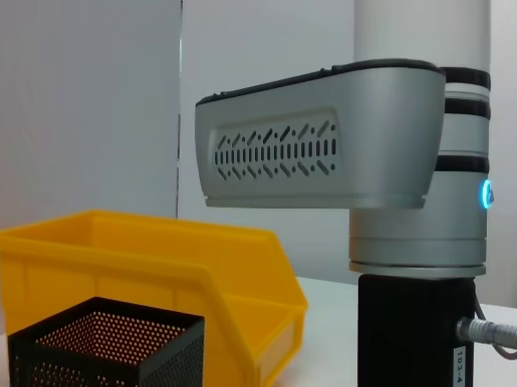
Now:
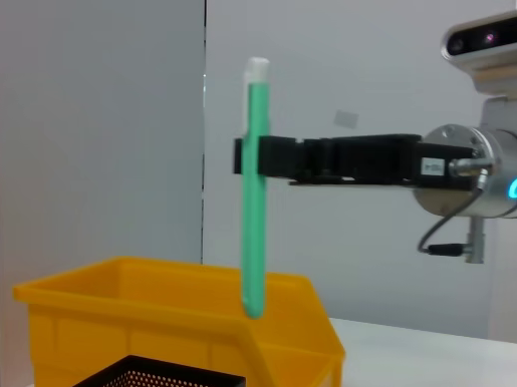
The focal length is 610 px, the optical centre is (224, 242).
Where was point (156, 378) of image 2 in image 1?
[120, 318]
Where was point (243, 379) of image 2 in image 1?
[202, 318]
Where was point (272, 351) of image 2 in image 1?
[237, 302]
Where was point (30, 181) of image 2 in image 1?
[2, 133]
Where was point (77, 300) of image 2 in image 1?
[47, 247]
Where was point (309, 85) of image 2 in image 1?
[285, 46]
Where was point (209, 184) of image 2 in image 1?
[184, 144]
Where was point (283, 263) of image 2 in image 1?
[255, 223]
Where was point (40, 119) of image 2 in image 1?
[12, 70]
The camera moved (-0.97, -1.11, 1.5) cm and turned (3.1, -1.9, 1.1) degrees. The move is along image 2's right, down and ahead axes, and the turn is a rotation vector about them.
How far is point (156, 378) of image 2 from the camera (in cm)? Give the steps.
Same point in image 1: (120, 318)
Lens distortion: small
With the camera's turn undone = (120, 318) rotated by (-3.1, 1.9, -1.1) degrees = (142, 353)
Disparity in y = 353 − 378 = -25 px
Pixels from centre = 353 − 242 = 111 px
Depth = (focal length × move down − pixels from centre × move ahead) ÷ disparity = (610 × (-1.11) − 111 × 1.5) ÷ (-25) = (-677.1 − 166.5) ÷ (-25) = -843.6 ÷ (-25) = 33.7 cm
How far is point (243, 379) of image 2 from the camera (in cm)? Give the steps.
Same point in image 1: (202, 318)
Lens distortion: small
With the camera's turn undone = (202, 318) rotated by (-3.1, 1.9, -1.1) degrees = (224, 352)
Disparity in y = 352 − 379 = -27 px
Pixels from centre = 352 − 242 = 110 px
Depth = (focal length × move down − pixels from centre × move ahead) ÷ disparity = (610 × (-1.11) − 110 × 1.5) ÷ (-27) = (-677.1 − 165) ÷ (-27) = -842.1 ÷ (-27) = 31.2 cm
